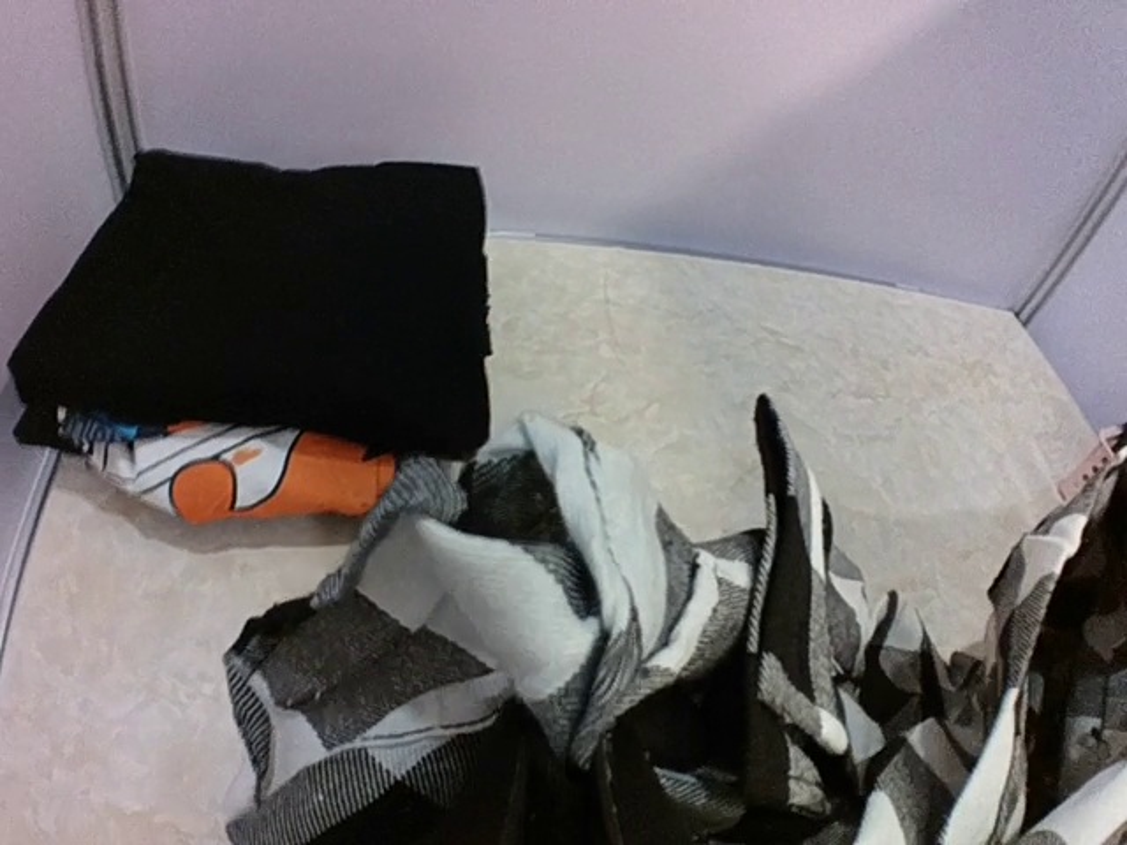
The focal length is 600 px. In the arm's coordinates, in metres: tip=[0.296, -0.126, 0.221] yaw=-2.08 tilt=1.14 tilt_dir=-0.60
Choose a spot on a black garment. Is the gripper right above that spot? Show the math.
Black garment: at (252, 294)
Where the gripper would land: (561, 723)
Gap right in the picture ≈ -0.157 m
Gap up in the picture ≈ 0.234 m
Picture right, in the arm's axes = (cos(yaw), sin(yaw)) = (cos(-2.08), sin(-2.08)) = (-0.487, -0.873)
Picture up, in the arm's axes = (-sin(yaw), cos(yaw)) = (0.873, -0.487)
Move = gap right · picture right + gap up · picture up = -0.157 · (-0.487, -0.873) + 0.234 · (0.873, -0.487) = (0.281, 0.023) m
Target = tip + move = (0.296, -0.126) + (0.281, 0.023) = (0.577, -0.103) m
Length of the move = √(0.281² + 0.023²) = 0.282 m
Lined up (within 0.02 m)? 0.282 ≥ 0.02, so no
